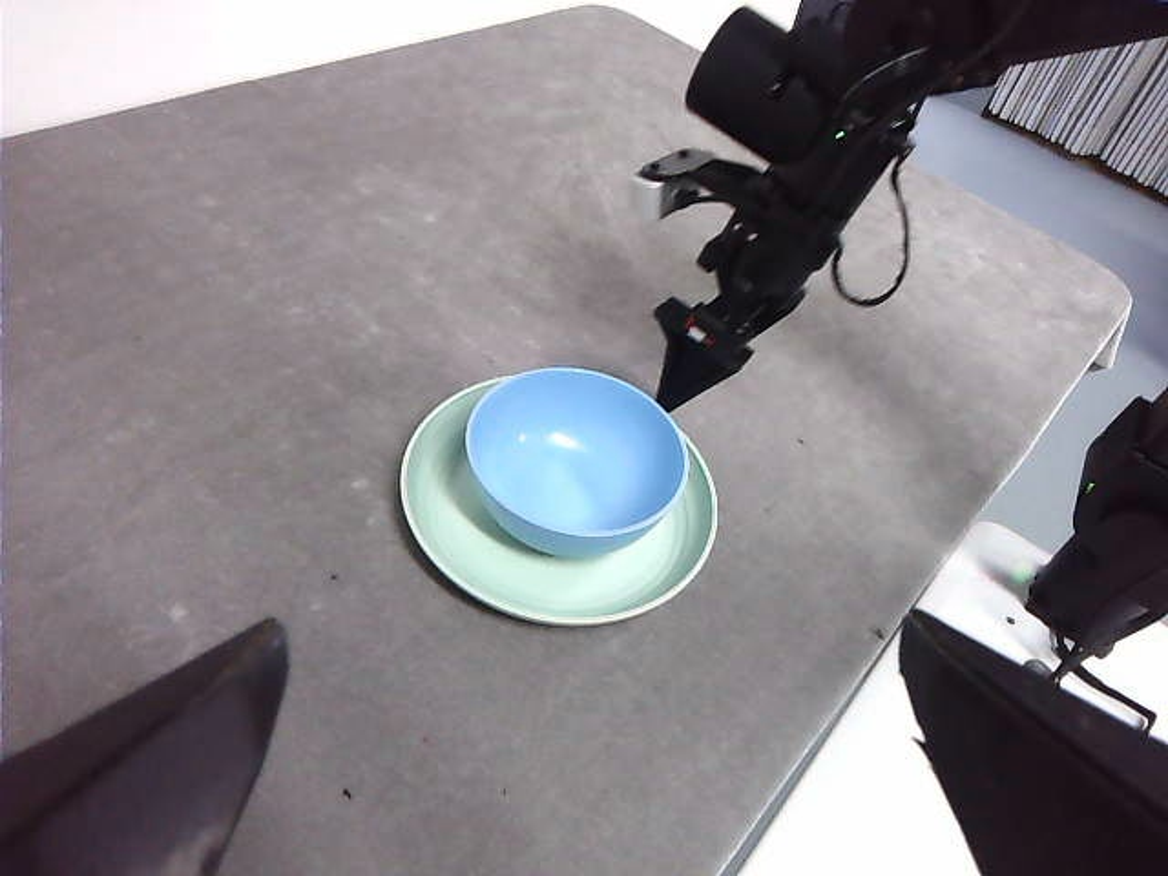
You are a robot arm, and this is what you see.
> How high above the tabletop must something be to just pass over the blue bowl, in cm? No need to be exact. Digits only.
5
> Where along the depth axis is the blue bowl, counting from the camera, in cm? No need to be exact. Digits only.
55
